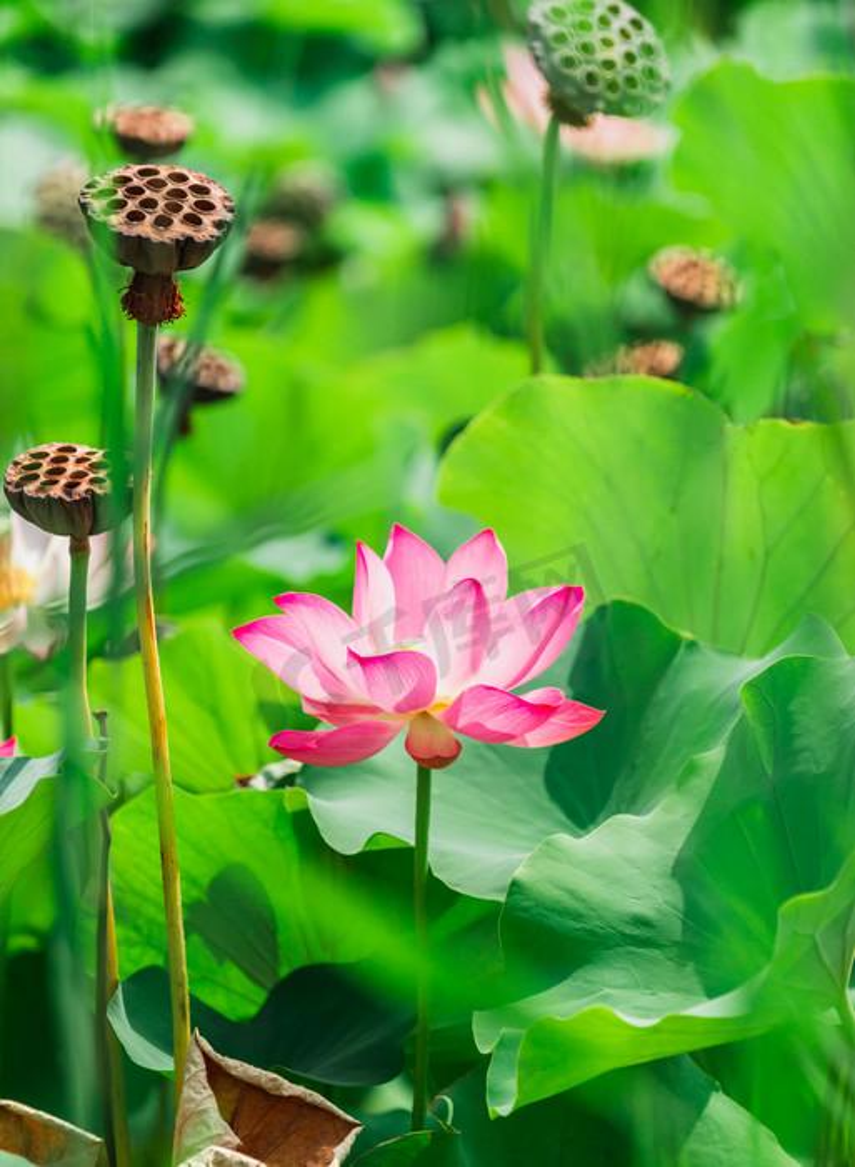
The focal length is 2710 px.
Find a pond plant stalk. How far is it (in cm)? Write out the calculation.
Pixel: (154, 297)
Edges: (147, 164), (180, 1091)
Apparent size = sqrt((180 - 147)**2 + (1091 - 164)**2) = 928 px
Real size ~ 55.3 cm
Depth = focal length * real size / apparent size = 2710 * 55.3 / 928 = 161.5 cm
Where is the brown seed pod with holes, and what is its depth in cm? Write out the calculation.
Pixel: (157, 229)
Edges: (152, 165), (162, 322)
Apparent size = sqrt((162 - 152)**2 + (322 - 165)**2) = 157 px
Real size ~ 9.3 cm
Depth = focal length * real size / apparent size = 2710 * 9.3 / 157 = 160.5 cm
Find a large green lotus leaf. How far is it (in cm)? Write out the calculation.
Pixel: (560, 779)
Edges: (340, 849), (825, 629)
Apparent size = sqrt((825 - 340)**2 + (849 - 629)**2) = 533 px
Real size ~ 39.5 cm
Depth = focal length * real size / apparent size = 2710 * 39.5 / 533 = 200.8 cm
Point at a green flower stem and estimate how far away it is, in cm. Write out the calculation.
Pixel: (154, 691)
Edges: (140, 324), (180, 1084)
Apparent size = sqrt((180 - 140)**2 + (1084 - 324)**2) = 761 px
Real size ~ 47.1 cm
Depth = focal length * real size / apparent size = 2710 * 47.1 / 761 = 167.7 cm
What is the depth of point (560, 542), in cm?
227.6
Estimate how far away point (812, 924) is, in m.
1.64
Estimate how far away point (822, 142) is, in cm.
262.9
